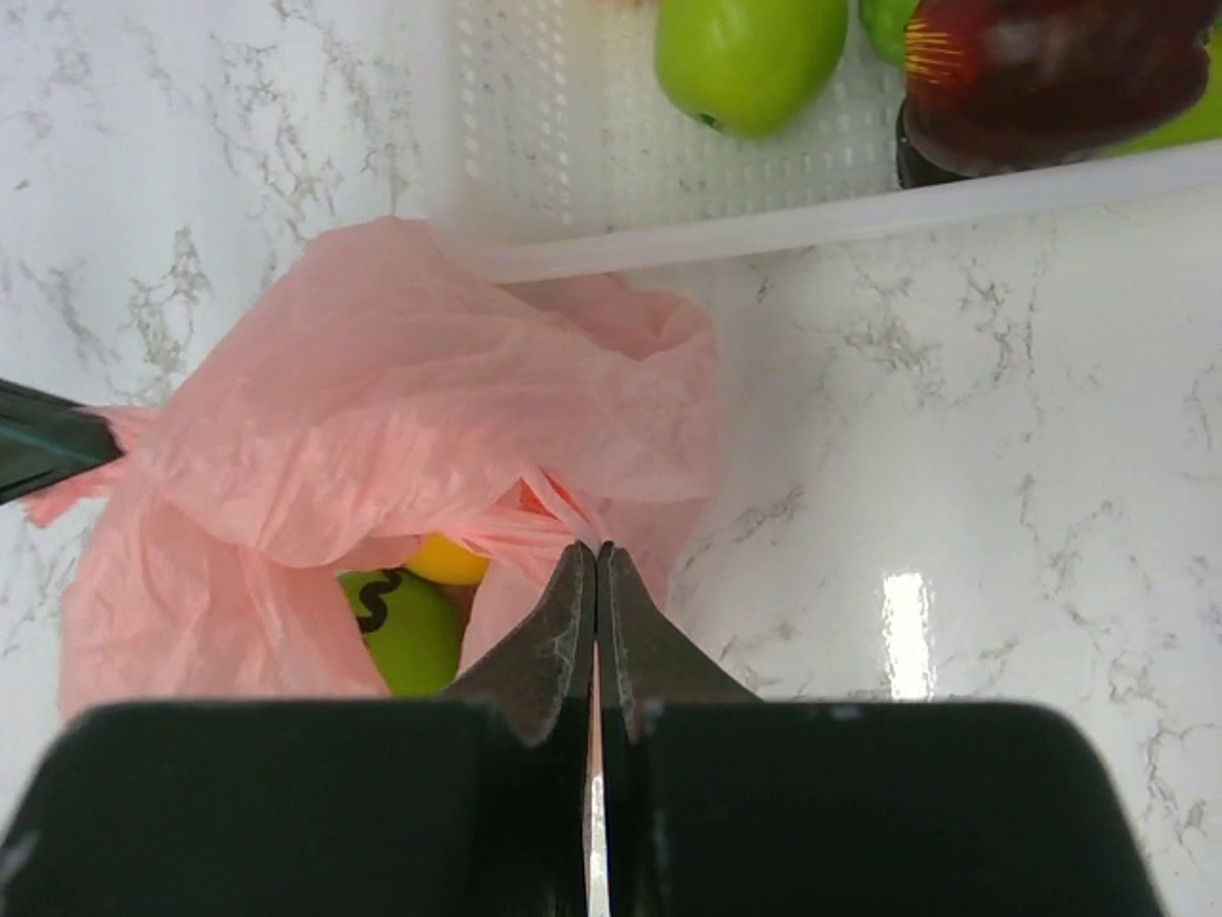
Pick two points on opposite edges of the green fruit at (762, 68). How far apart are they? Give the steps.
Actual size ≈ 7.3 cm
Edges: (655, 68), (833, 68)
Size in pixels = 833 - 655 = 178 px
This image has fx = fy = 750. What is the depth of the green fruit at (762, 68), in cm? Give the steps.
Depth = focal length × actual size / size in pixels = 750 × 7.3 / 178 = 30.8 cm
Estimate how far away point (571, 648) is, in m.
0.094
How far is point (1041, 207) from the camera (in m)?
0.233
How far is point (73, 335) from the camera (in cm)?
49.1
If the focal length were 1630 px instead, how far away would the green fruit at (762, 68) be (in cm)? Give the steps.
Depth = focal length × actual size / size in pixels = 1630 × 7.3 / 178 = 66.8 cm
